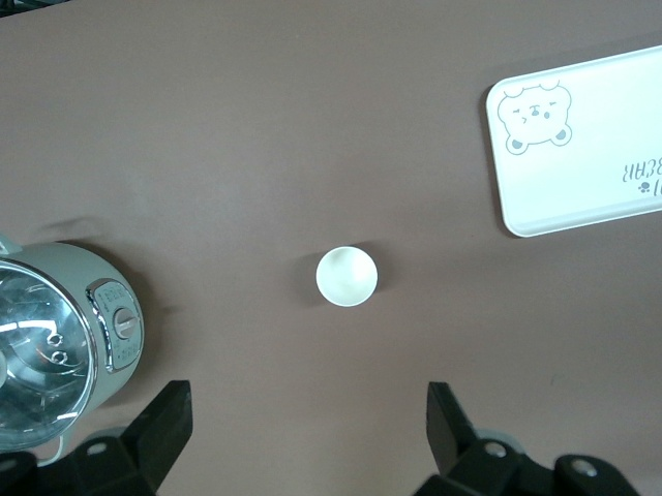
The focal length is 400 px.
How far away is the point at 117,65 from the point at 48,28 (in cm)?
10.5

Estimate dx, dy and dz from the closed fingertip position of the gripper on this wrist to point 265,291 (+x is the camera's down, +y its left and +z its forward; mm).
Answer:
(-4, 92, 432)

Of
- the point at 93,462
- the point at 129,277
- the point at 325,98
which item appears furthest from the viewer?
the point at 129,277

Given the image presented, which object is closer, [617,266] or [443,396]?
[443,396]

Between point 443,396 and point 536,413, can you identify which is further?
point 536,413

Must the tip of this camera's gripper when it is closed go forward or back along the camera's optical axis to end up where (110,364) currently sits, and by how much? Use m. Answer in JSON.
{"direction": "forward", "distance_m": 0.334}

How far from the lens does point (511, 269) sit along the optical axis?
58.5 cm

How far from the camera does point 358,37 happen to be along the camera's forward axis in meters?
0.550

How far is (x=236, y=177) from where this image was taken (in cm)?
57.6

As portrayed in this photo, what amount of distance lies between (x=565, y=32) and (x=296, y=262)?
491 millimetres

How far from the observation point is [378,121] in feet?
1.846

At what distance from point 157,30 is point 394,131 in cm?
35.9

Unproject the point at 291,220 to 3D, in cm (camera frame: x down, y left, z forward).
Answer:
(-4.6, 6.2, 58.2)

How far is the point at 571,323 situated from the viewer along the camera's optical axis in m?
0.594

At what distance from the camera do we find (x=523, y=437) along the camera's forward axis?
618 mm

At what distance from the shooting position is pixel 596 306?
0.590 meters

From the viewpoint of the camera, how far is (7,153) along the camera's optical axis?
57.6 centimetres

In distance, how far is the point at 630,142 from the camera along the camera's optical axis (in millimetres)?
559

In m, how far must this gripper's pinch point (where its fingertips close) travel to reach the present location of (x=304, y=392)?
0.477

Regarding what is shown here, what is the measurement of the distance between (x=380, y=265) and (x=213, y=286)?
9.80 inches

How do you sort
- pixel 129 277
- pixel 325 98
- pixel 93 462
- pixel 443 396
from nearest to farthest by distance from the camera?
pixel 93 462 → pixel 443 396 → pixel 325 98 → pixel 129 277

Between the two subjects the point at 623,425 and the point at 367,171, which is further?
the point at 623,425

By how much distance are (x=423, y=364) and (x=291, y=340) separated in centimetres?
20.3

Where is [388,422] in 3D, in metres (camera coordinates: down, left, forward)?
(0.263, -0.084, 0.618)

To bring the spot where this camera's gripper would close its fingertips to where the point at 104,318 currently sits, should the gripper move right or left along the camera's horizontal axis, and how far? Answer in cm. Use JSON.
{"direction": "left", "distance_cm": 27.3}

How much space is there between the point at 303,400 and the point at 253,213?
0.295m

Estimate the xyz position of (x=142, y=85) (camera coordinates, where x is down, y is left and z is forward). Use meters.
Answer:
(-0.237, 0.271, 0.562)
